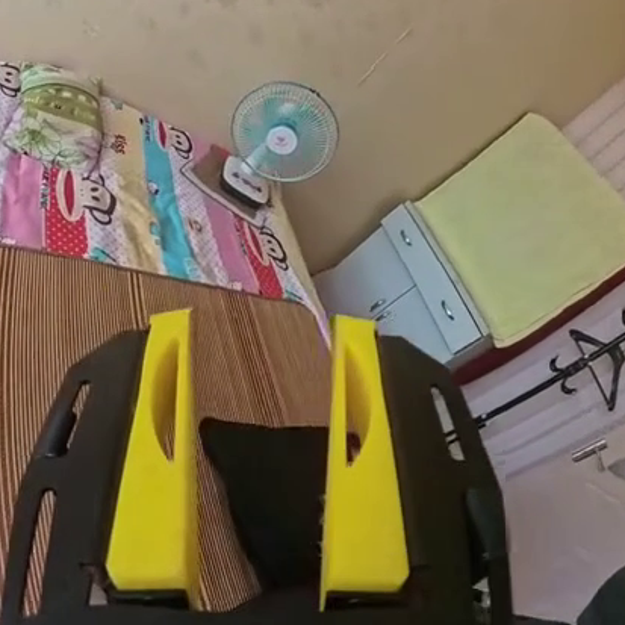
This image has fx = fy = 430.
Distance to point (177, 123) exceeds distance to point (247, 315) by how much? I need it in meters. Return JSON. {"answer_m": 0.36}
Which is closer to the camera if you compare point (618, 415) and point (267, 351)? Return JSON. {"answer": "point (267, 351)"}
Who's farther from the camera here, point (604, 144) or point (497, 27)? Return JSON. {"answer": "point (604, 144)"}
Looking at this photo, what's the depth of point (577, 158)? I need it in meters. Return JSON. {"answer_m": 2.29}
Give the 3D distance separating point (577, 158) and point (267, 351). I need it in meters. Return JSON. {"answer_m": 2.30}
